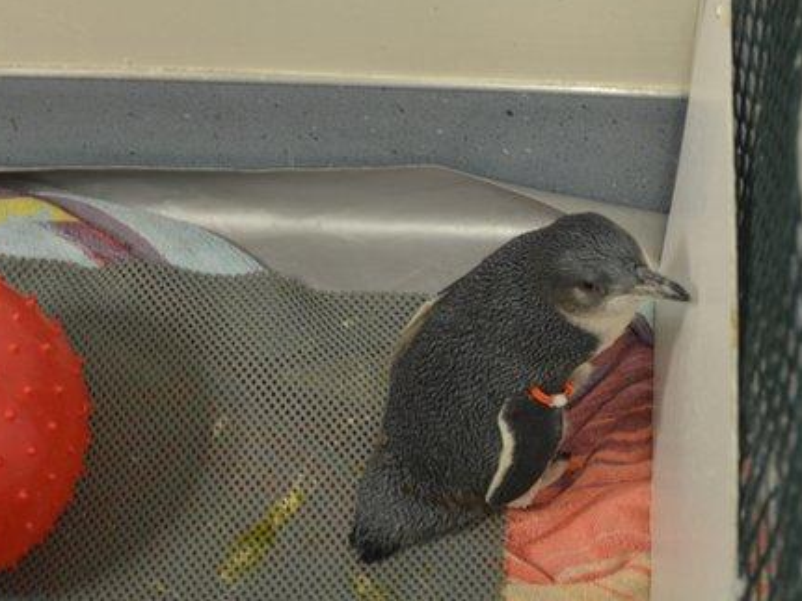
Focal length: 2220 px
Distance of the grey and white penguin at column 495, row 378 from the lens? A rough figure will do. 149 centimetres
How far off is the surface at column 618, row 309 from whoever took this picture? A rough figure will do. 148 centimetres
Checking: how far is the surface at column 179, row 200 from my camera right now? A rough figure will do. 183 centimetres
Based on this photo, what's the distance between the grey and white penguin at column 495, row 378 and the surface at column 618, row 309? A rough figure will do. 9 centimetres
Along the viewing direction, how far away is the surface at column 187, row 198? A rough figure will do. 182 centimetres
